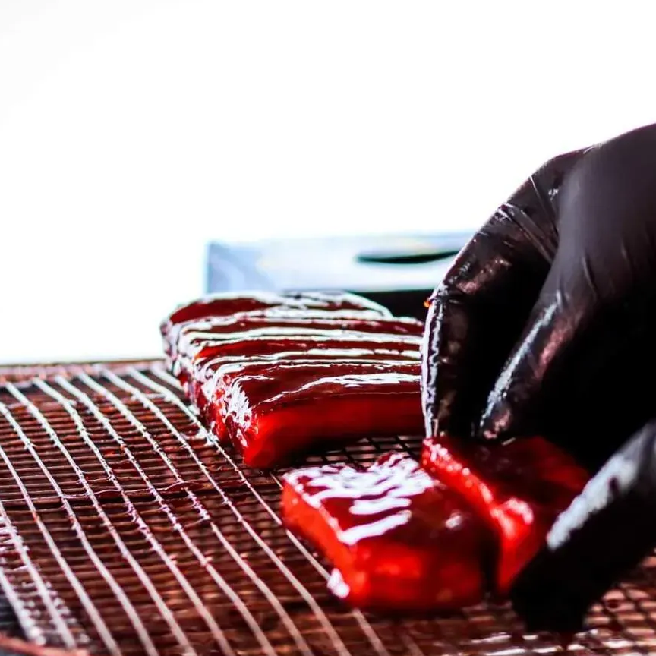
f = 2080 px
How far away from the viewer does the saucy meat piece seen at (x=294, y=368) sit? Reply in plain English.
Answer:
Estimated at 70.5 cm.
